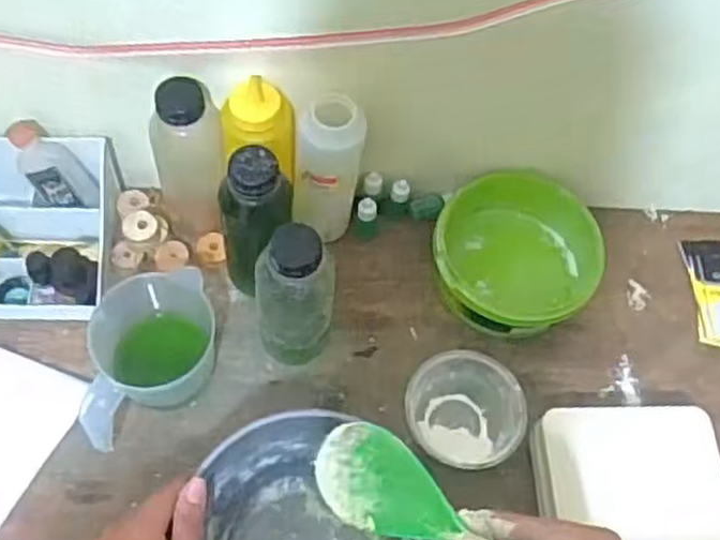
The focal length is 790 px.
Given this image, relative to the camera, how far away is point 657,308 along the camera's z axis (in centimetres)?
80.1

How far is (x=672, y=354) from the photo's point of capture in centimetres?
77.9

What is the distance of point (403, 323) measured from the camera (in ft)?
2.53

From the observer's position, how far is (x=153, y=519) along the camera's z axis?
0.56 meters

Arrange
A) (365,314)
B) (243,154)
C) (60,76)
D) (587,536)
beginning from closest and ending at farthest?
(587,536) < (243,154) < (60,76) < (365,314)

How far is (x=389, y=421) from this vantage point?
71.7cm

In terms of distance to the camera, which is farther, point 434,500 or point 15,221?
point 15,221

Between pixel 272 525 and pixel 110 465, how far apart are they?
15.3cm

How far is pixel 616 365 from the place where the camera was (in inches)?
30.21

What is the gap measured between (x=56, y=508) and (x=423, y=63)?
1.767 ft

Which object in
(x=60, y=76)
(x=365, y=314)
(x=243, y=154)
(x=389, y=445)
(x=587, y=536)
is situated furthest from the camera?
(x=365, y=314)

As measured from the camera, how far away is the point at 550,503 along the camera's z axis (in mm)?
669

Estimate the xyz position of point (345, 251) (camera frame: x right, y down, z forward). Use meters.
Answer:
(-0.015, -0.019, 0.806)

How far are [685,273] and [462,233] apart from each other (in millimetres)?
230

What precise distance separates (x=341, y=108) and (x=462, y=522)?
1.120 feet

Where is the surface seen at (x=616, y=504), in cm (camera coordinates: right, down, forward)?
(22.7, 20.7, 70.3)

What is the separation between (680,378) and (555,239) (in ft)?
0.59

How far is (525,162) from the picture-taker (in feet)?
2.71

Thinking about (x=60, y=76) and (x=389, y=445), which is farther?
(x=60, y=76)

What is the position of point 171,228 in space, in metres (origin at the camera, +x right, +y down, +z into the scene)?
(-0.189, -0.042, 0.785)

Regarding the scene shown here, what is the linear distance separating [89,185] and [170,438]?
0.25m

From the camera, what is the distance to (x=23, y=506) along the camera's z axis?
0.66 metres

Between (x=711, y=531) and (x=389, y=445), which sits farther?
(x=711, y=531)
